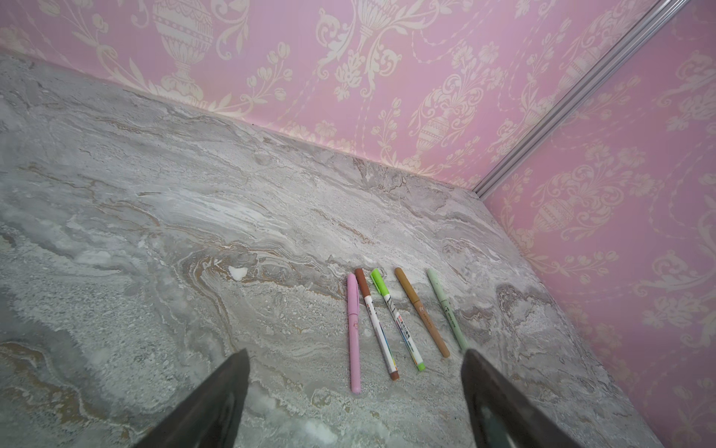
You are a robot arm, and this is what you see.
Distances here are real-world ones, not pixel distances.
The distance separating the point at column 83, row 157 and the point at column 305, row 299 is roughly 12.3 in.
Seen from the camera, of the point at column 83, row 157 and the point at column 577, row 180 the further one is the point at column 577, row 180.
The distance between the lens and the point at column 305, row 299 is 12.5 in.
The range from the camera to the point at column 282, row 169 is 18.2 in.
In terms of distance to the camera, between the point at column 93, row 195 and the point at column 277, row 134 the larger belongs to the point at column 277, row 134.
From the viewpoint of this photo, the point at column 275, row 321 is 11.2 in away.
